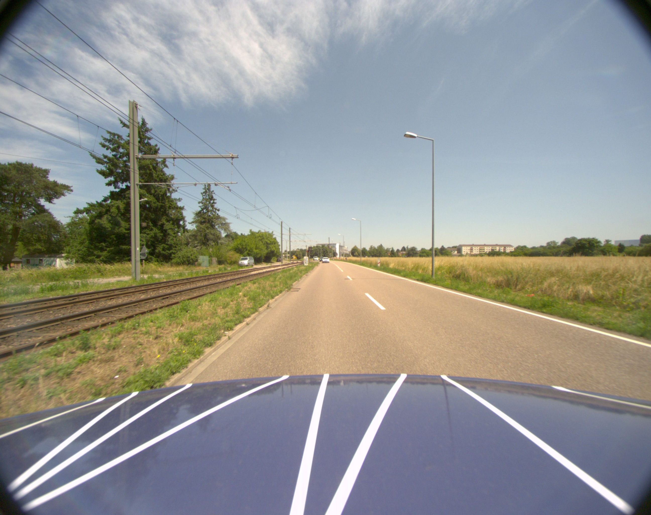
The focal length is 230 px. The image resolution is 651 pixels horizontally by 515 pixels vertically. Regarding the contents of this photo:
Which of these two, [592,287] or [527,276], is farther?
[527,276]

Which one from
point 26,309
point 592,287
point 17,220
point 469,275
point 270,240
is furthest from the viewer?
point 270,240

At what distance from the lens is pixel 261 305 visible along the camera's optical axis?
291 inches

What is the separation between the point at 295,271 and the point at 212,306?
14.2 m

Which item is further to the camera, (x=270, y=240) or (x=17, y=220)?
(x=270, y=240)

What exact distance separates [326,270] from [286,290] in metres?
16.3

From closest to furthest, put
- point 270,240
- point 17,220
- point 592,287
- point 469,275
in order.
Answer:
point 592,287, point 469,275, point 17,220, point 270,240

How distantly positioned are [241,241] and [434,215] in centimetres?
4645

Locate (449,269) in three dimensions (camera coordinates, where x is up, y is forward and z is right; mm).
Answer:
(-641, 15061, 8104)

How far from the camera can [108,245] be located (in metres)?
30.9

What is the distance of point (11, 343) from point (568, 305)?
13.4 metres

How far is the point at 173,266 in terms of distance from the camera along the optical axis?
101ft

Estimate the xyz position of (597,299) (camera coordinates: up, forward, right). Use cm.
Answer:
(-103, 606, 718)

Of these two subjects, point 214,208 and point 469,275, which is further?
point 214,208

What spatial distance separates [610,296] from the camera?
5842 millimetres

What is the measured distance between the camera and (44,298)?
28.9ft

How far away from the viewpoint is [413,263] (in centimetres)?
2107

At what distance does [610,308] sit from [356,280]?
1155 centimetres

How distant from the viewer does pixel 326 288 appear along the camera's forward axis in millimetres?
12428

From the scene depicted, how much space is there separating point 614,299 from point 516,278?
11.0 ft

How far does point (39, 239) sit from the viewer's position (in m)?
34.6

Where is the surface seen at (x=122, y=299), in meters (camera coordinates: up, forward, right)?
(-1.58, 9.29, -8.30)

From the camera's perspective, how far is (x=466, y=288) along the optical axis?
10560mm
